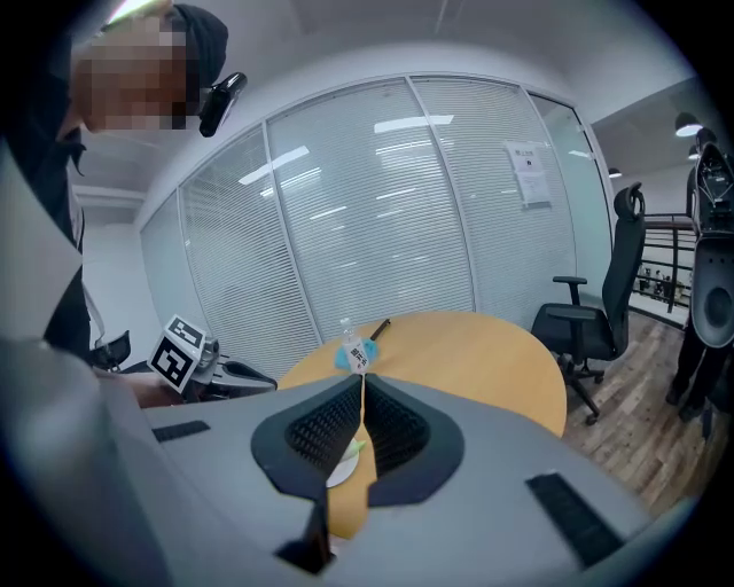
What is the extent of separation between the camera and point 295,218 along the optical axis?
1.05 metres

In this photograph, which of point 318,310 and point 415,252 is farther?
point 318,310

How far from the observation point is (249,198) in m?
1.04

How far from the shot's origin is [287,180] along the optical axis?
1.00 meters

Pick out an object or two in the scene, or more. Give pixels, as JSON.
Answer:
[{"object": "plate", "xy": [341, 470]}]

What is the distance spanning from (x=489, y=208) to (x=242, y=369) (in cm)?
138.9

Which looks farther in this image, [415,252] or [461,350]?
[415,252]

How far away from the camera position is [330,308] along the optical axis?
115.0 centimetres

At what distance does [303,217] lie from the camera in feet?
3.43

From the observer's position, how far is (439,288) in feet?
3.46

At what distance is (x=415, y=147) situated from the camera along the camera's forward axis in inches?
35.01

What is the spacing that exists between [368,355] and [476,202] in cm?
110.6

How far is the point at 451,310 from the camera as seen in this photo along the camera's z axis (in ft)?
3.52

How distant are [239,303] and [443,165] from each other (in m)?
1.77

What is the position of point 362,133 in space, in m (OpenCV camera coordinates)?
(-0.020, -1.055, 0.897)

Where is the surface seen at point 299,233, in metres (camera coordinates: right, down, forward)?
(-0.436, -0.402, 1.068)

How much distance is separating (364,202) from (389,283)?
20.97 inches

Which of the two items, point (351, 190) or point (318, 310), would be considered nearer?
point (351, 190)
